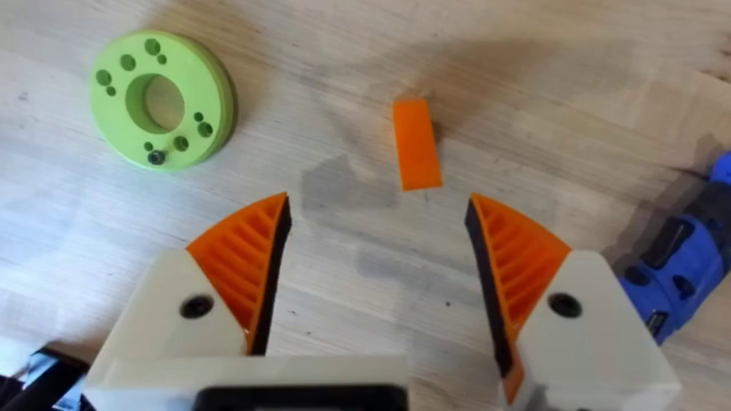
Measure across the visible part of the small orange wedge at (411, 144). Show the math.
True span ≈ 2.1 cm
Edges: (396, 146), (435, 141)
Apparent span = √((435 - 396)² + (146 - 141)²) = 39 px
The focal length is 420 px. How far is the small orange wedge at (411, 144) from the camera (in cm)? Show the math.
Distance from the camera = focal length × true span / apparent span = 420 × 2.1 / 39 = 22.6 cm
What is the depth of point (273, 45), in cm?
27.1
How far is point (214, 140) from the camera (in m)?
0.271
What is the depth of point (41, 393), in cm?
31.8
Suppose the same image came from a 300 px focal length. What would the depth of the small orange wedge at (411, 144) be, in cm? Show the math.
Distance from the camera = focal length × true span / apparent span = 300 × 2.1 / 39 = 16.2 cm
